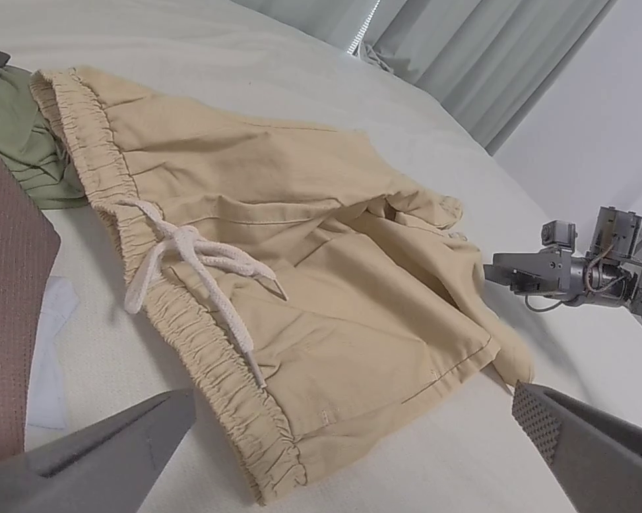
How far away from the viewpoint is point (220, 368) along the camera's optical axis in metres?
0.172

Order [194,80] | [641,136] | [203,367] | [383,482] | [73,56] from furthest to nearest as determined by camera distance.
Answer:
1. [641,136]
2. [194,80]
3. [73,56]
4. [383,482]
5. [203,367]

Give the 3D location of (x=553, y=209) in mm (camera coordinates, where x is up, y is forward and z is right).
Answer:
(270, 1832, 1449)

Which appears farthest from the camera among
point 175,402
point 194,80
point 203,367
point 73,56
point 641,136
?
point 641,136

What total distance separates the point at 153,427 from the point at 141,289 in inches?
3.94

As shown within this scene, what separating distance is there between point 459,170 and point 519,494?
0.709 m

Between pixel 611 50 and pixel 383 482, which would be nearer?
pixel 383 482

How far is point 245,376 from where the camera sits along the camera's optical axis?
0.175 m

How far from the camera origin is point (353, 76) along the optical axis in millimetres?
912

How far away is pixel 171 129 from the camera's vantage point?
20.0 cm

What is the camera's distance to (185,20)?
1.805ft

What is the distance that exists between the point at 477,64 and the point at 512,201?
3.584ft

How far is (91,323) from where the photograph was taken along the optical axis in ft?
0.568

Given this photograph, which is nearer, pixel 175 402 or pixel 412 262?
pixel 175 402

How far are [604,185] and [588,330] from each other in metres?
1.702

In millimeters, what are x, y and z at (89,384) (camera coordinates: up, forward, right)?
(-67, 153, -118)

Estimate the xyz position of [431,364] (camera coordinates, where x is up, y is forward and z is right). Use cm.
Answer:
(-9.4, 27.7, 9.2)

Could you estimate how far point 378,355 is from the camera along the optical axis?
235mm

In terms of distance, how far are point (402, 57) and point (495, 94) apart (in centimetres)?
71.4

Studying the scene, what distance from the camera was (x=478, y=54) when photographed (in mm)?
1444

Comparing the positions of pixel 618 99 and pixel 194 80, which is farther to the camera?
pixel 618 99

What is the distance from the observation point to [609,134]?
1.525 metres

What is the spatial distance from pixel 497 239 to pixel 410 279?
37.9 cm
